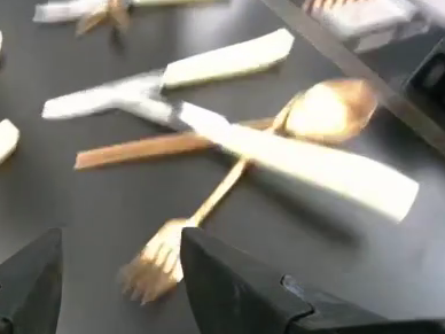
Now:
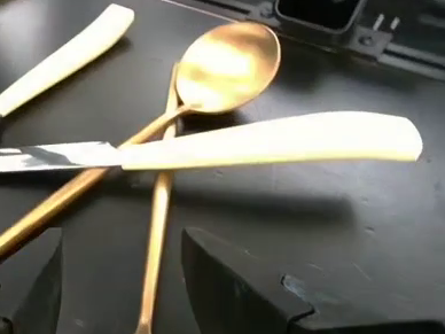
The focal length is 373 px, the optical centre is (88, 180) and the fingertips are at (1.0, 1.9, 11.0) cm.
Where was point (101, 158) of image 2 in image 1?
[213, 135]
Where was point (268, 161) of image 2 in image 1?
[320, 185]
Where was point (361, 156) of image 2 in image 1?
[371, 204]
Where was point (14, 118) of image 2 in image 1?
[172, 92]
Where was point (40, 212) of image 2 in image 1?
[149, 148]
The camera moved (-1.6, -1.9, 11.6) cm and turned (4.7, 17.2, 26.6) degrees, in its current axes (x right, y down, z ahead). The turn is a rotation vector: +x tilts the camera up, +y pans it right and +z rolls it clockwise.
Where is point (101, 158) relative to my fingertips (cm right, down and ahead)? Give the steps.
Match in image 1: (213, 135)
Lens distortion: small
Without the rotation = (213, 135) rotated by (-4.7, -17.2, -26.6) degrees = (75, 143)
Shift in x = 75 - 101 = -26 px
Pixels from centre = 75 - 88 = -13 px
Depth = (focal length * move right - pixels from centre * move ahead) / shift = (373 * (-1.6) - (-13) * 11.6) / (-26) = (-596.8 - (-150.8)) / (-26) = -446 / (-26) = 17.2 cm
Right of the camera = (x - centre x) * depth / focal length = (101 - 88) * 17.2 / 373 = 0.6 cm
Down from the camera = (y - centre y) * depth / focal length = (158 - 180) * 17.2 / 373 = -1.0 cm
From the fingertips = (right, down, depth) - fingertips = (0.6, -1.0, 17.2) - (1.0, 1.9, 11.0) = (-0.4, -2.9, 6.2) cm
Between the fingers? no
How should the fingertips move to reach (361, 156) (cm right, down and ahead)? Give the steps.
Match in image 1: (371, 204)
Lens distortion: small
Without the rotation = (371, 204) rotated by (-4.7, -17.2, -26.6) degrees = (217, 142)
Shift in x = 217 - 361 = -144 px
Pixels from centre = 217 - 88 = 129 px
Depth = (focal length * move right - pixels from centre * move ahead) / shift = (373 * (-1.6) - 129 * 11.6) / (-144) = (-596.8 - 1496.4) / (-144) = -2093.2 / (-144) = 14.5 cm
Right of the camera = (x - centre x) * depth / focal length = (361 - 88) * 14.5 / 373 = 10.6 cm
Down from the camera = (y - centre y) * depth / focal length = (156 - 180) * 14.5 / 373 = -0.9 cm
From the fingertips = (right, down, depth) - fingertips = (10.6, -0.9, 14.5) - (1.0, 1.9, 11.0) = (9.6, -2.8, 3.5) cm
Between the fingers? no
